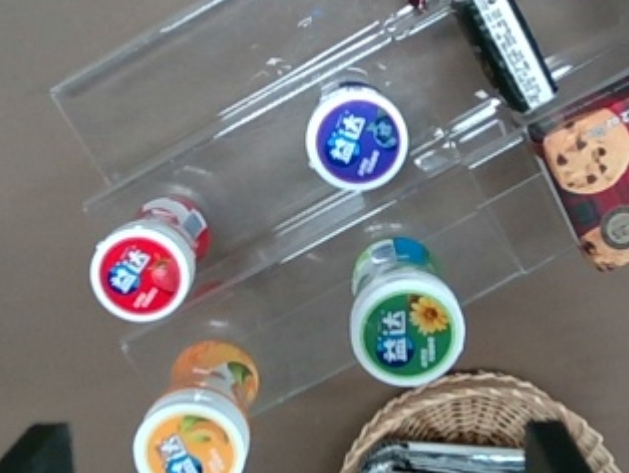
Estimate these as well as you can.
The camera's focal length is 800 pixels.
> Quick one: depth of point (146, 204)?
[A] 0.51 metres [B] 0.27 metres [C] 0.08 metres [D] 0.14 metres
[A] 0.51 metres
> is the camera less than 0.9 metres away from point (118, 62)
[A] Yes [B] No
[A] Yes
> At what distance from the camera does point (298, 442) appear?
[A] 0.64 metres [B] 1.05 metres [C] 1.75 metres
[A] 0.64 metres
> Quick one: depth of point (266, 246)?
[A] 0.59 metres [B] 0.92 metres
[A] 0.59 metres
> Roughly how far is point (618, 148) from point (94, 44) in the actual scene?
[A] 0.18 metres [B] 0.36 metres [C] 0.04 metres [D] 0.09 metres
[B] 0.36 metres
